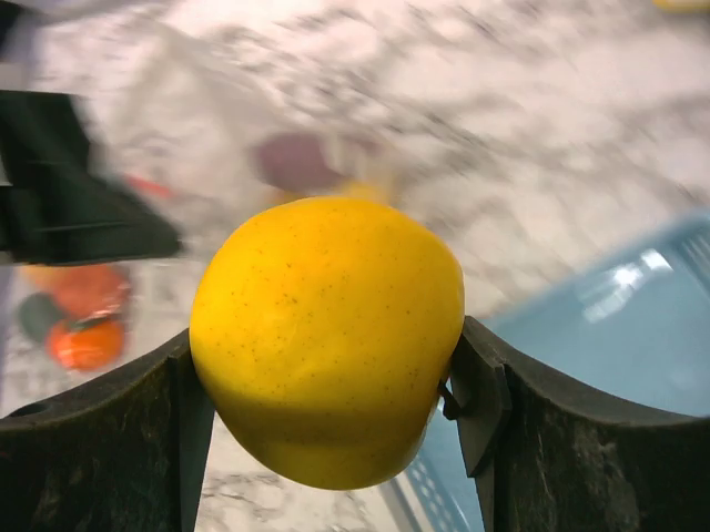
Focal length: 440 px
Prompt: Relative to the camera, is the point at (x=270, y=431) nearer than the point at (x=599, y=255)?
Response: Yep

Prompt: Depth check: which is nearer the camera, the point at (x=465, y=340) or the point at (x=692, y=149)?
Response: The point at (x=465, y=340)

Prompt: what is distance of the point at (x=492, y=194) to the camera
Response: 40.1 centimeters

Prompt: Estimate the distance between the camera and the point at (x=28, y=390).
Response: 66.2 centimeters

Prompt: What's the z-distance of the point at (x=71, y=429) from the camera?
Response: 6.4 centimeters

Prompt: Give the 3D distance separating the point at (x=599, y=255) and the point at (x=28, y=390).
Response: 79.4 centimeters

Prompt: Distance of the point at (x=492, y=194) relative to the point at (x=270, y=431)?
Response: 34.5 centimeters

